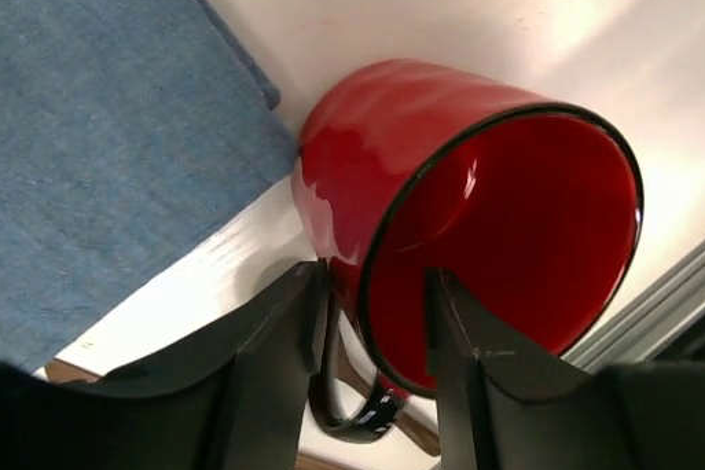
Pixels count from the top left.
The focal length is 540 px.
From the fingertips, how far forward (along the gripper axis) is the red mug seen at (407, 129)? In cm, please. ~2.0 centimetres
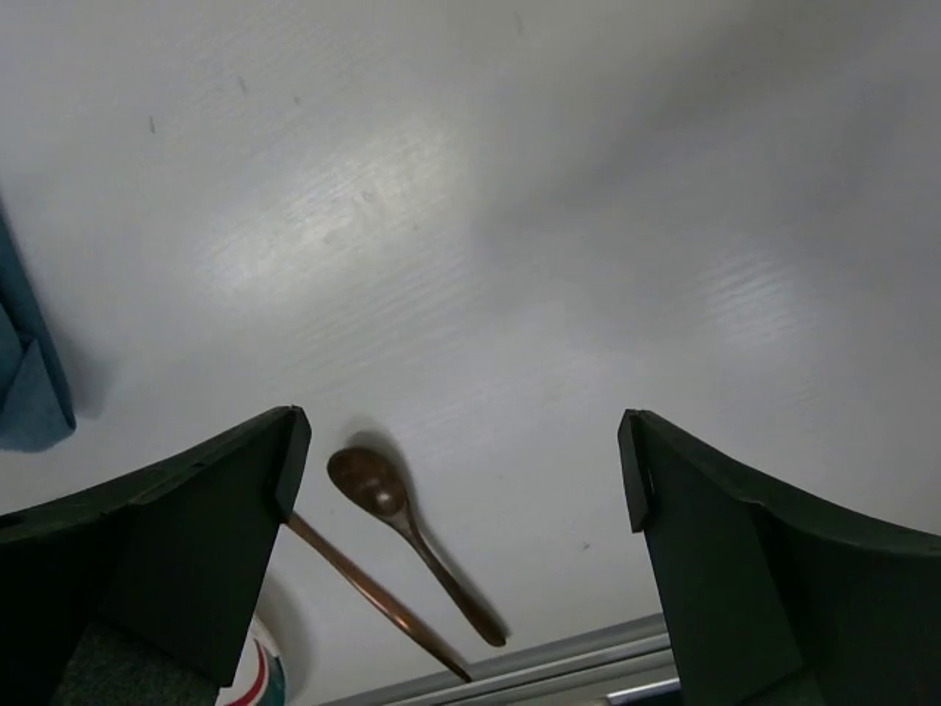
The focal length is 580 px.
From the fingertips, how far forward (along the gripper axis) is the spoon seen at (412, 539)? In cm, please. ~4.0 centimetres
